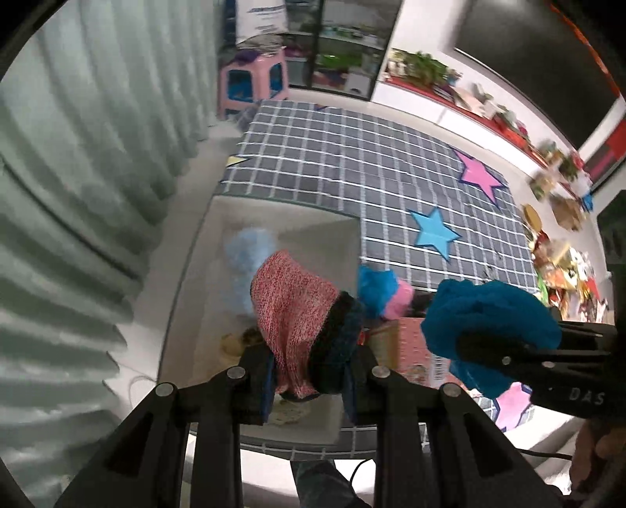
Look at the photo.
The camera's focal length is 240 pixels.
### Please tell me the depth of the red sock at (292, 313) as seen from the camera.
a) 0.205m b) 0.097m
b

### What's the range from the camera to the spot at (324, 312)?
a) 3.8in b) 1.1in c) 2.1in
a

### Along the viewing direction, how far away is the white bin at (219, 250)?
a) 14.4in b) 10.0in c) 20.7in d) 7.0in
a

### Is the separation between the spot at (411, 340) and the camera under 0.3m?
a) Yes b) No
a

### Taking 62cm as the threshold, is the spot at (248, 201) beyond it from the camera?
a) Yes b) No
b

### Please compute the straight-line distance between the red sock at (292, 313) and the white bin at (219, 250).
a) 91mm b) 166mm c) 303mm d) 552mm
c

